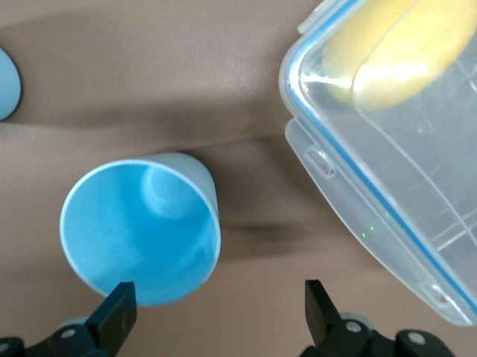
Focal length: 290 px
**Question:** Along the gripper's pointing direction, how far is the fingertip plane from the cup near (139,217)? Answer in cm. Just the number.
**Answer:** 4.7

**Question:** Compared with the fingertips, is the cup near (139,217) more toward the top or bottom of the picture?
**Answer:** top

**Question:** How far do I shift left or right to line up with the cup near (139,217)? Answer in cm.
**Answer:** 6.1 to the left

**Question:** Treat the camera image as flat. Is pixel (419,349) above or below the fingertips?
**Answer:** below

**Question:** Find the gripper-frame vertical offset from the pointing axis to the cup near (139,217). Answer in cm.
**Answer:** 2.7 up

